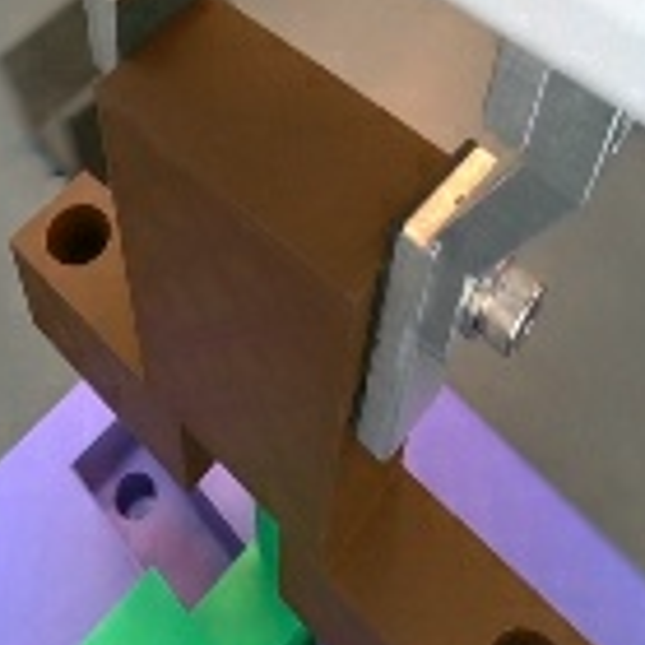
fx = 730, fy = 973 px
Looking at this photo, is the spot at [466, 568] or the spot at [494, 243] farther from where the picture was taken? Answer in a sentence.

Depth comparison of the spot at [466, 568] and the spot at [494, 243]: the farther is the spot at [466, 568].

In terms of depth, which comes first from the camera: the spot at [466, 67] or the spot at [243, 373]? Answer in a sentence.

In this photo, of the spot at [466, 67] and the spot at [243, 373], the one closer to the camera is the spot at [243, 373].

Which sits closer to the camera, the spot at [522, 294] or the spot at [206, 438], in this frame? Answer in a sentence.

Comparing the spot at [522, 294] and the spot at [206, 438], the smaller distance from the camera belongs to the spot at [522, 294].

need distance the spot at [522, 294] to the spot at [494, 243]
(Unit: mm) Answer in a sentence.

As the crow flies, the spot at [522, 294] to the spot at [494, 243] is 8 millimetres.

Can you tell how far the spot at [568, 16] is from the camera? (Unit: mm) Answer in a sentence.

Looking through the camera, the spot at [568, 16] is about 73 millimetres away.

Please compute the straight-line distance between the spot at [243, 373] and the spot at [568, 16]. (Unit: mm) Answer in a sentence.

The spot at [243, 373] and the spot at [568, 16] sit about 96 millimetres from each other.

